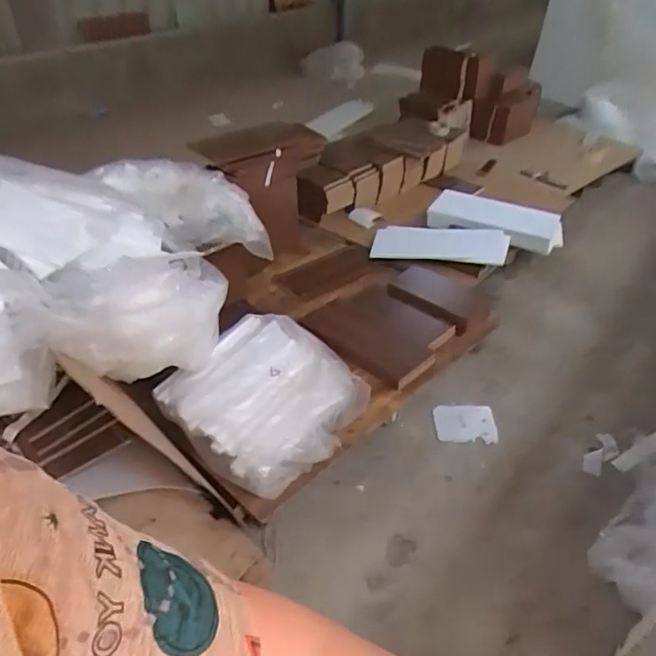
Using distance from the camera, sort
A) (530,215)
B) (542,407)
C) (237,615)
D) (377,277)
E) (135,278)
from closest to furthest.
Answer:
1. (237,615)
2. (135,278)
3. (542,407)
4. (377,277)
5. (530,215)

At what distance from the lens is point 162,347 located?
1.36 metres

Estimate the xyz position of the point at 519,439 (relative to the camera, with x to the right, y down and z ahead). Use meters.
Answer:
(0.629, 0.368, 1.804)

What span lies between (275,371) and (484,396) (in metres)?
0.89

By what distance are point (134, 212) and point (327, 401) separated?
0.74 meters

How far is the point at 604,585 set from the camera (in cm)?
137.0

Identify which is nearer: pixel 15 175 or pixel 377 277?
pixel 15 175

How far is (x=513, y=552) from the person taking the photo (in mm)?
1485

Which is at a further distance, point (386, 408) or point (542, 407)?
point (542, 407)

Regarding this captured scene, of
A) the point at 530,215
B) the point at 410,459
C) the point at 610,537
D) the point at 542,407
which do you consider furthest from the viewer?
the point at 530,215

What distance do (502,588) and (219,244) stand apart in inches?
51.63

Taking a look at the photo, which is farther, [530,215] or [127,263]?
[530,215]

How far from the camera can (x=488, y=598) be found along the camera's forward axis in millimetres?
1417

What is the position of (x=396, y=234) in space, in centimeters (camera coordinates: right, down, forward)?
(30.0, -40.8, 240.3)

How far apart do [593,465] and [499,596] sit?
0.57 meters

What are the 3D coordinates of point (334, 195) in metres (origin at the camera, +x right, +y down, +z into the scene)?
(0.031, -0.621, 2.581)

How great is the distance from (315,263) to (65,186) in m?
1.20

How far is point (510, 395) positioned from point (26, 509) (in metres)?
2.02

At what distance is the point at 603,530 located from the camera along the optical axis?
1.50 metres

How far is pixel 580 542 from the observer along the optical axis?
1482 mm

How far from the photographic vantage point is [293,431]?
1.48 m

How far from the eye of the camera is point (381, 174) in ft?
9.18

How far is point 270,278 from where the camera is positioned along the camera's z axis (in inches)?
86.24
